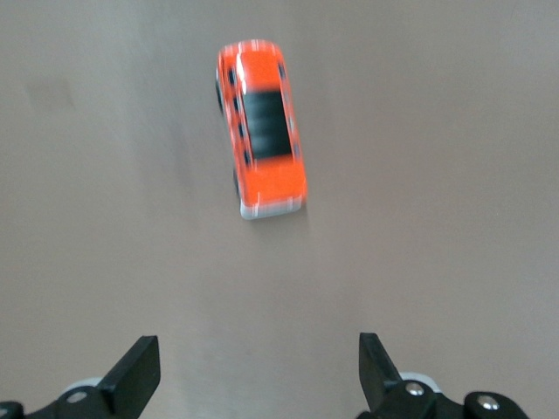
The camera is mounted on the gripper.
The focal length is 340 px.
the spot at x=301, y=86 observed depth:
286 millimetres
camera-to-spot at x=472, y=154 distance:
316 millimetres
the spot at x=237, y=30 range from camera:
276 millimetres
